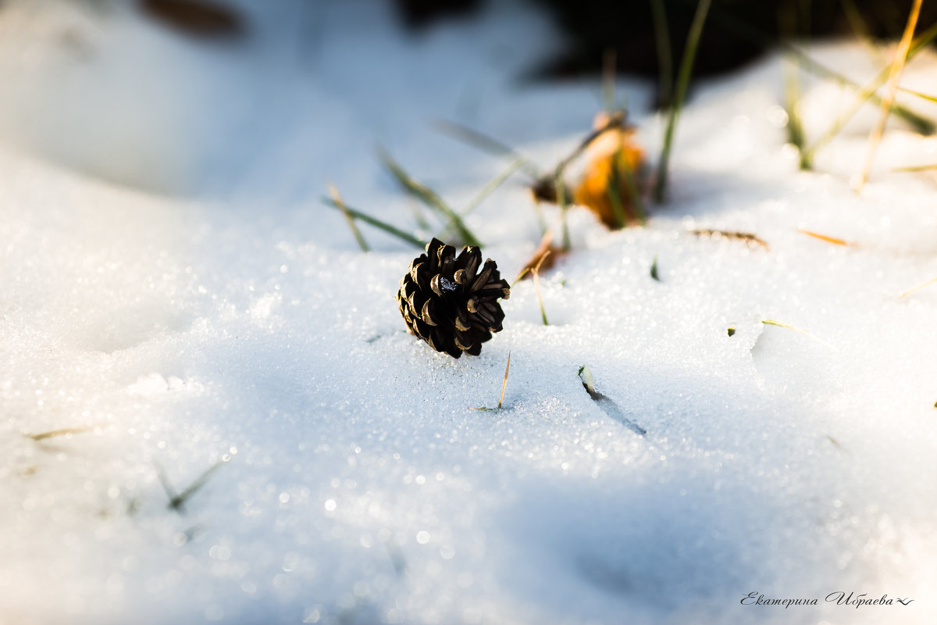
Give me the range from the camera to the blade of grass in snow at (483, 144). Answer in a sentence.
The blade of grass in snow at (483, 144) has a depth from the camera of 11.8 inches.
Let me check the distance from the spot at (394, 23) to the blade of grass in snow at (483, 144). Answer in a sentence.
The distance separating the spot at (394, 23) and the blade of grass in snow at (483, 144) is roughly 4.7 inches.
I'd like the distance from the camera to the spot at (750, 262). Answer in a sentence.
The camera is separated from the spot at (750, 262) by 8.0 inches.
